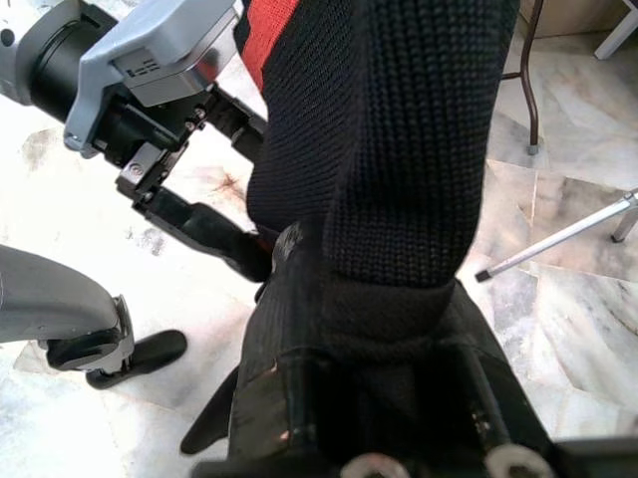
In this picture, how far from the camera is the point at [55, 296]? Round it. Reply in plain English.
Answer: The depth is 37 cm.
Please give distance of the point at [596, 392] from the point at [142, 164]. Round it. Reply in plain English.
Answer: I get 108 cm.
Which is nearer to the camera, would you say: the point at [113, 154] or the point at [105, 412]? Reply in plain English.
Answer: The point at [113, 154] is the nearer one.
